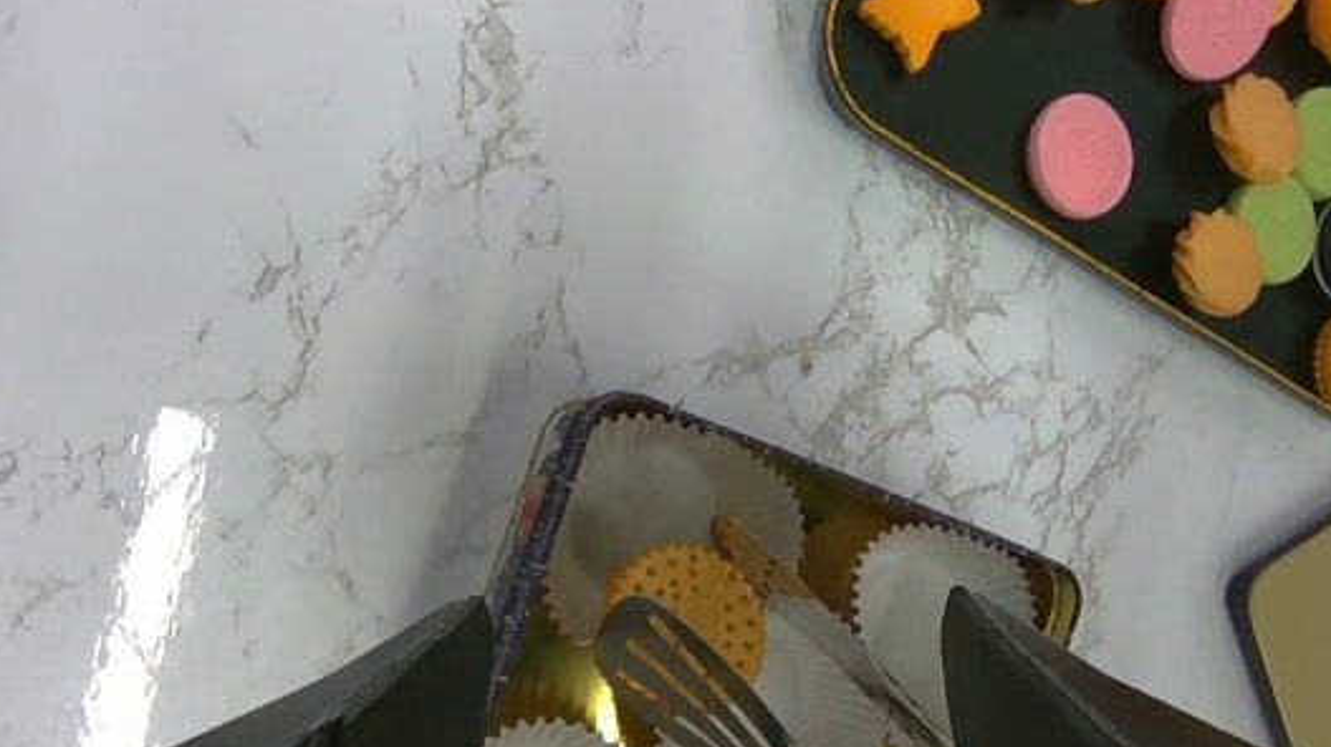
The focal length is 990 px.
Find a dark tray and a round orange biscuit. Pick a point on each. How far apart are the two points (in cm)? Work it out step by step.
Dark tray: at (963, 114), depth ≈ 34.7 cm
Round orange biscuit: at (693, 581), depth ≈ 26.0 cm
Gap across the image ≈ 18.2 cm
Depth gap = 34.7 - 26.0 = 8.7 cm
Straight-line distance = √(gap across the image² + depth gap²) = √(18.2² + 8.7²) = 20.2 cm
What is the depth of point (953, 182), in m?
0.328
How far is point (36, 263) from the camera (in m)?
0.253
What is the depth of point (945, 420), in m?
0.355
